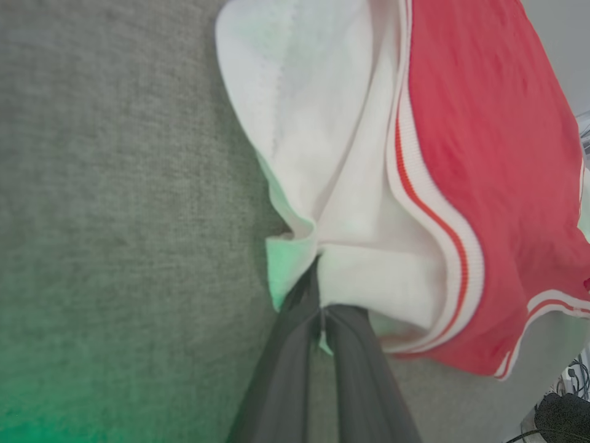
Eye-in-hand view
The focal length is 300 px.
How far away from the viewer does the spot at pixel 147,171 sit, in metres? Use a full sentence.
The estimated depth of the spot at pixel 147,171 from the camera is 0.066 metres.
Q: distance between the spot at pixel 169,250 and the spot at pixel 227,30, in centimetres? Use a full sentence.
The estimated distance from the spot at pixel 227,30 to the spot at pixel 169,250 is 5.6 centimetres.
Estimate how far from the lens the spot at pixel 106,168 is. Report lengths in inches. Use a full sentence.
Looking through the camera, the spot at pixel 106,168 is about 2.4 inches away.
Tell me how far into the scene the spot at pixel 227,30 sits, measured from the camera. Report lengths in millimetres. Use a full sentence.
In camera coordinates, the spot at pixel 227,30 has a depth of 78 millimetres.
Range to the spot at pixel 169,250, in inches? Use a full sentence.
Seen from the camera, the spot at pixel 169,250 lies at a depth of 2.6 inches.
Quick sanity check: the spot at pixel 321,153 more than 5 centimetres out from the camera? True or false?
True
